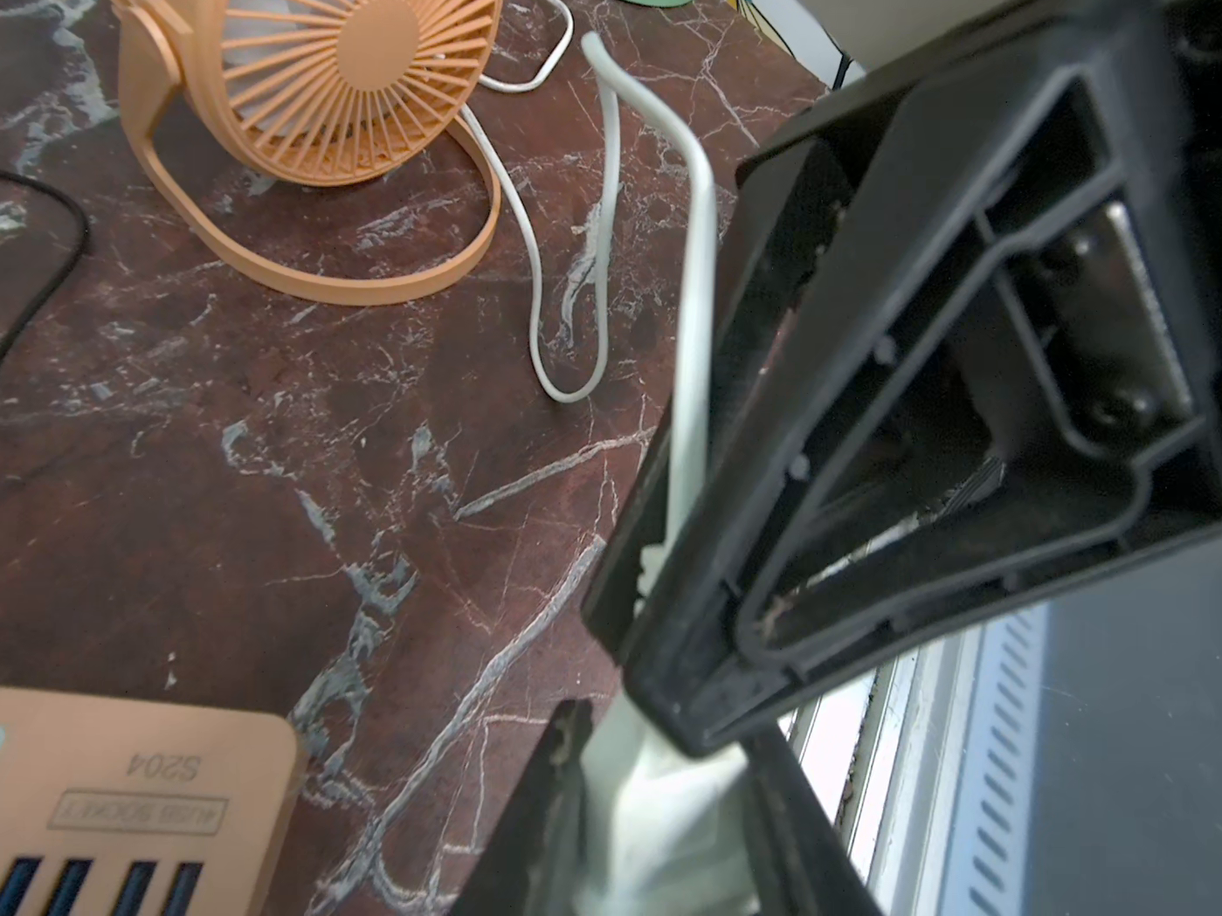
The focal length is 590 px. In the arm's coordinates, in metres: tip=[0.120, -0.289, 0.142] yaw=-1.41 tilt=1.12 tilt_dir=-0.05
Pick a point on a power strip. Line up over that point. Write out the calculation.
Power strip: pixel (5, 801)
Spot straight below the gripper: (658, 722)
Error right in the picture ≈ -0.115 m
Error up in the picture ≈ -0.009 m
Picture right, in the arm's axes = (cos(yaw), sin(yaw)) = (cos(-1.41), sin(-1.41)) = (0.160, -0.987)
Picture up, in the arm's axes = (-sin(yaw), cos(yaw)) = (0.987, 0.160)
Move = error right × picture right + error up × picture up = -0.115 × (0.160, -0.987) + (-0.009) × (0.987, 0.160) = (-0.027, 0.112) m
New position = tip + move = (0.120, -0.289) + (-0.027, 0.112) = (0.093, -0.177) m
Distance to move = √((-0.027)² + 0.112²) = 0.115 m
Lined up already (within 0.02 m)? 0.115 ≥ 0.02, so no
